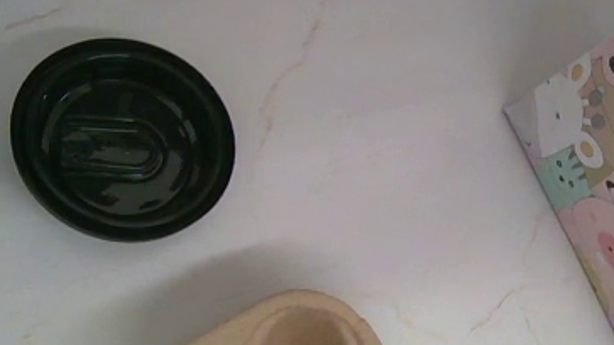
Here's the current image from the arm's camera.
1. How far does the table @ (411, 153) lie from the point of view of this shot? Use millimetres. Answer in JSON.
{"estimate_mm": 363}
2. Confirm or deny: the loose lid is wider than 40 millimetres. Answer in JSON.
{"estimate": true}
3. Distance, the loose lid @ (122, 137) to the table? Use millimetres. Answer in JSON.
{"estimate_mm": 147}
